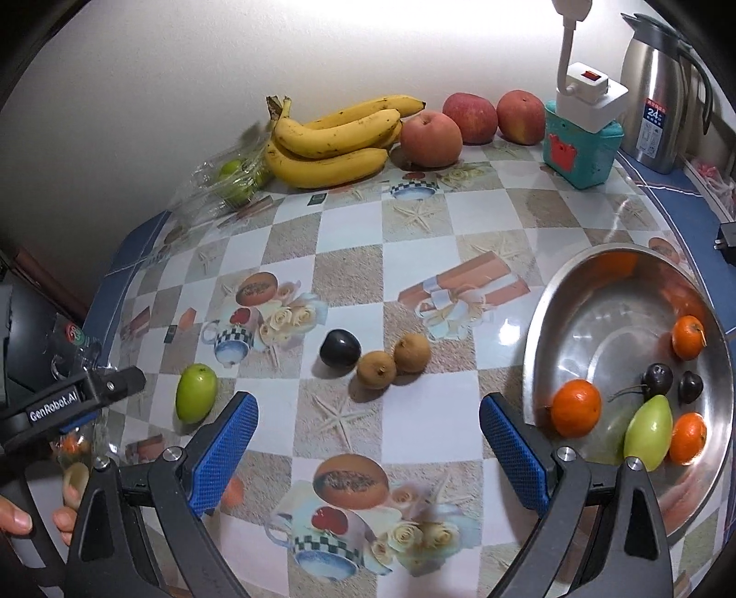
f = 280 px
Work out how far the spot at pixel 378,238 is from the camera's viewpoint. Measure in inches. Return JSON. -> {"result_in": 10.2}
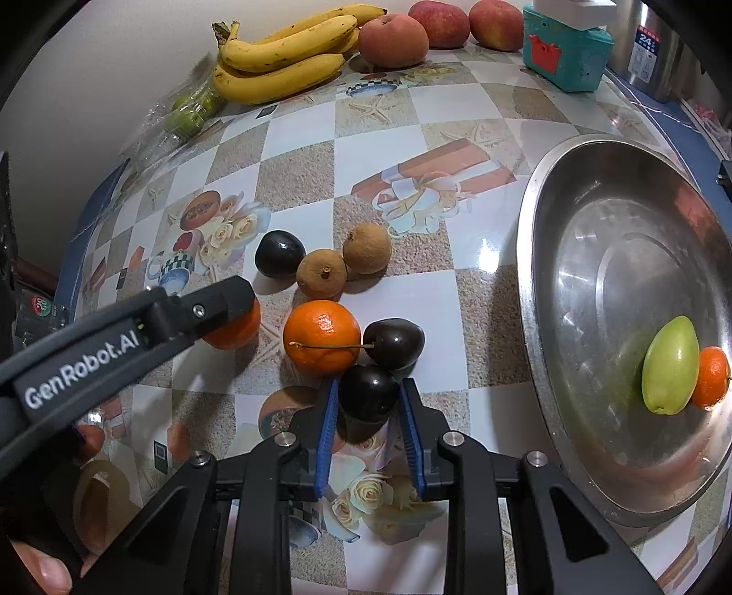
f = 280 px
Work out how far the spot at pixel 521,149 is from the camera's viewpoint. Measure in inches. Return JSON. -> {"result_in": 5.8}
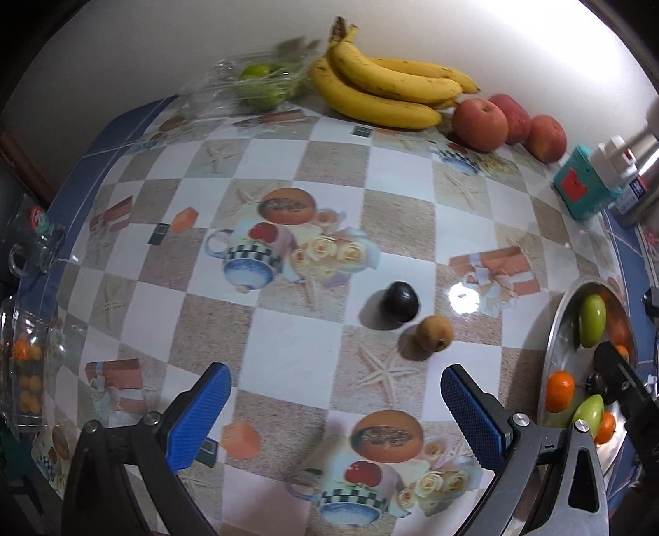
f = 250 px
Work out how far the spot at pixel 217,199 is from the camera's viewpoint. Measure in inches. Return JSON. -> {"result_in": 8.5}
